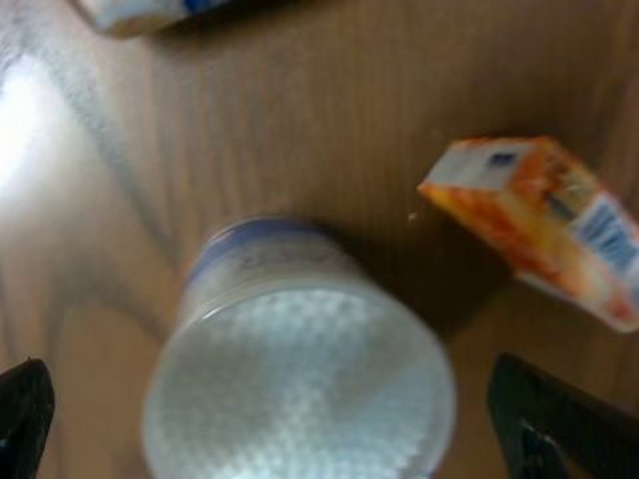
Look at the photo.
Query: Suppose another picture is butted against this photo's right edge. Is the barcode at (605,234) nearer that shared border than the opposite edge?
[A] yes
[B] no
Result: A
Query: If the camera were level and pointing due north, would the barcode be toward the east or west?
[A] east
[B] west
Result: A
